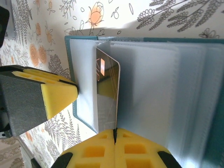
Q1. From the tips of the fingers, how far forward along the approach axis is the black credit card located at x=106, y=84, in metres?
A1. Roughly 0.029 metres ahead of the tips.

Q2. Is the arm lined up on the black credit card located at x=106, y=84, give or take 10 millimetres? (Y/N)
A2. N.

